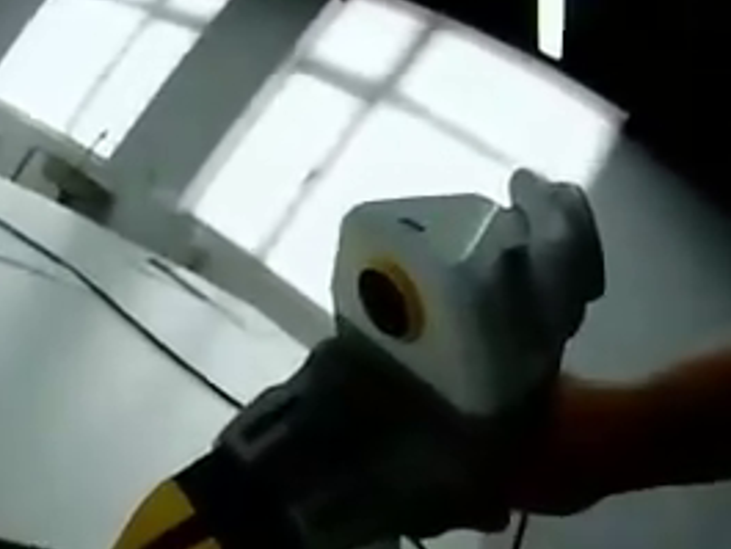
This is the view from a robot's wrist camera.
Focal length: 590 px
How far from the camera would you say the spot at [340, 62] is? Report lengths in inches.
129.0 inches
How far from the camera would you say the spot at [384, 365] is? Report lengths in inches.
7.8 inches
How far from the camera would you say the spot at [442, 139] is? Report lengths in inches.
118.1 inches
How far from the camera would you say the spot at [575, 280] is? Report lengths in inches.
6.7 inches
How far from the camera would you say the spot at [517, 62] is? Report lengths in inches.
119.4 inches
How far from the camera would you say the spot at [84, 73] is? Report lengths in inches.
145.7 inches
